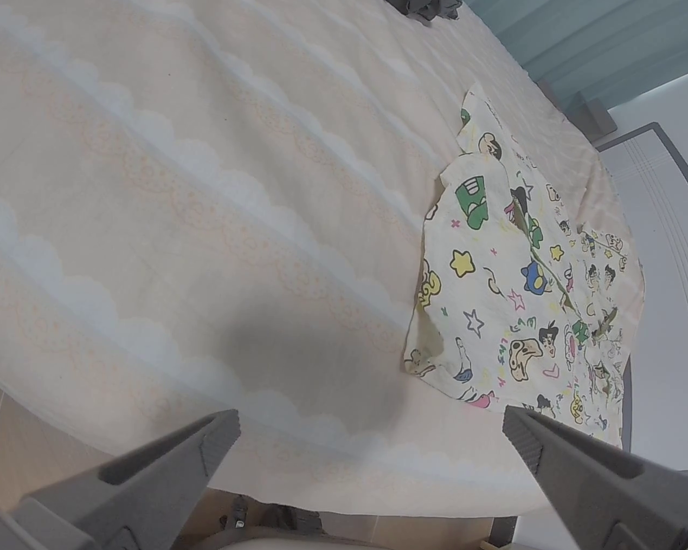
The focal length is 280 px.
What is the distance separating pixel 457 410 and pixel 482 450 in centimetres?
4.8

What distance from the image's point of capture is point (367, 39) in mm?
232

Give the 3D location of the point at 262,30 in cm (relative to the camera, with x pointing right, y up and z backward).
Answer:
(-6.5, 18.2, -16.6)

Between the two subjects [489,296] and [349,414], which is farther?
[489,296]

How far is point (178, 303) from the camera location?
10.4cm

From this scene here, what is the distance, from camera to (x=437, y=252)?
19.9cm

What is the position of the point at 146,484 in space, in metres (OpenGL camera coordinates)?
(-0.044, -0.045, -0.046)

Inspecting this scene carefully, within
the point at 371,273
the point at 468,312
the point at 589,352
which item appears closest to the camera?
the point at 371,273

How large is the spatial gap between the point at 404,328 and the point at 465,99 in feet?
1.058

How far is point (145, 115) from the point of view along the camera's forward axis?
0.108m

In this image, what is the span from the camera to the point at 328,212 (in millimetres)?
155

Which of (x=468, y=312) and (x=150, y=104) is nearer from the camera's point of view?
(x=150, y=104)

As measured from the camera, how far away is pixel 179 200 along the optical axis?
0.367 feet

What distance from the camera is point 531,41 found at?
95.0 cm

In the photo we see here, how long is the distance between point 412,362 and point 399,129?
7.28 inches

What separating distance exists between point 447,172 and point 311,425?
21.7cm

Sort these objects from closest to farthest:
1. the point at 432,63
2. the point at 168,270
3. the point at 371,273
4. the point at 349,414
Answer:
the point at 168,270, the point at 349,414, the point at 371,273, the point at 432,63

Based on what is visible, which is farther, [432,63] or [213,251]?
[432,63]

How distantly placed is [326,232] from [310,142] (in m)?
0.060

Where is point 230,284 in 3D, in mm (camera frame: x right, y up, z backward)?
(-48, -4, -117)

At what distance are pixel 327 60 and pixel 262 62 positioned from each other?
6.1cm

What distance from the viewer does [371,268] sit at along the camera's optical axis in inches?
6.40

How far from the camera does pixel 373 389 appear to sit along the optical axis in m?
0.141
